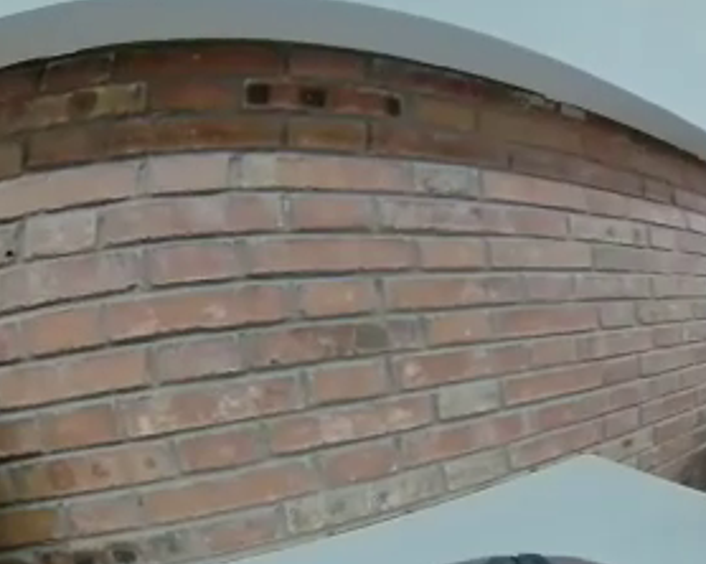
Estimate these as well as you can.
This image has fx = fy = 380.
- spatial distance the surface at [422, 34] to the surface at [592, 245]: 460 millimetres.
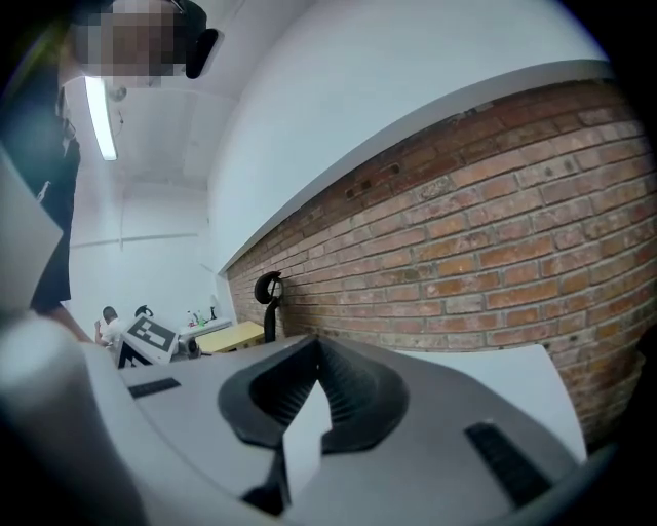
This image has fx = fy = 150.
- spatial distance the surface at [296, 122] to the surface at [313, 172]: 293 millimetres.
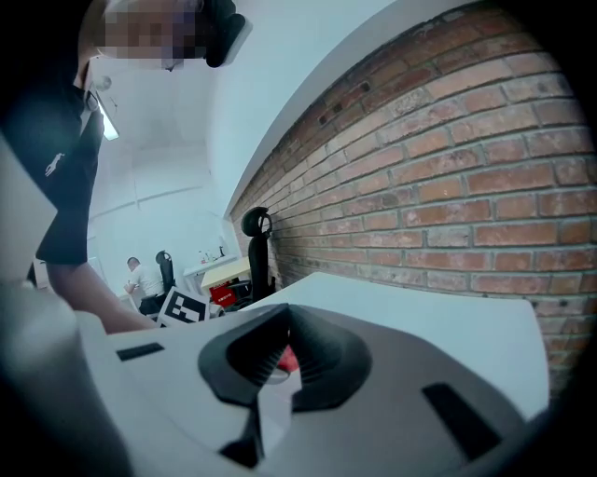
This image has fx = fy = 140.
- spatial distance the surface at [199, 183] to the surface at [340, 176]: 2564 millimetres.
